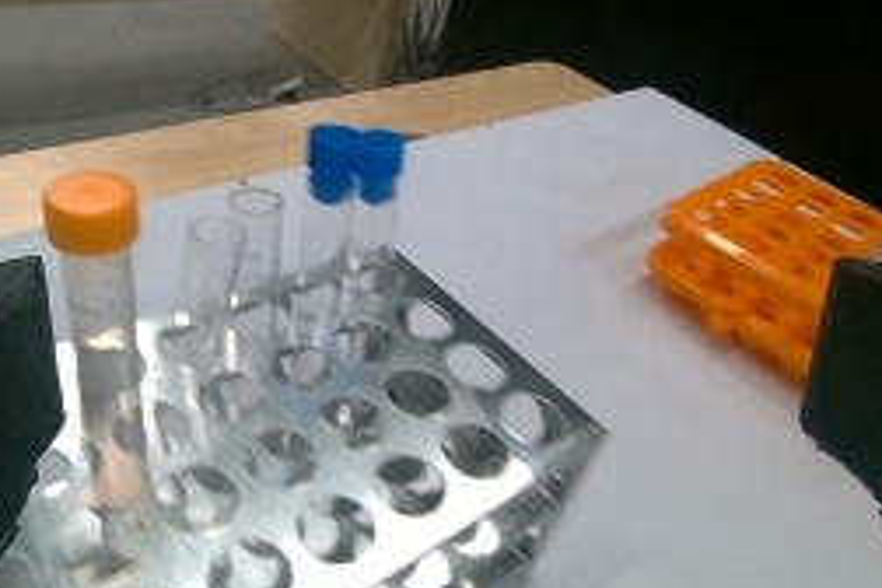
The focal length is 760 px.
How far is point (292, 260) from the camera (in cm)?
37.4
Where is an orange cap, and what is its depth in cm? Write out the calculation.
Position in the image: (89, 197)
Endpoints: (47, 213), (138, 213)
Size in pixels = 138 - 47 = 91 px
True size: about 2.0 cm
Distance from the camera = focal length * true size / size in pixels = 760 * 2.0 / 91 = 16.7 cm
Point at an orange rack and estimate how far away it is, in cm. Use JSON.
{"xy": [764, 225], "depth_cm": 38.5}
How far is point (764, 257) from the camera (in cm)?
35.7
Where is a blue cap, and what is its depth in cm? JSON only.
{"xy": [383, 145], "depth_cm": 22.4}
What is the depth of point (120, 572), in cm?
16.1
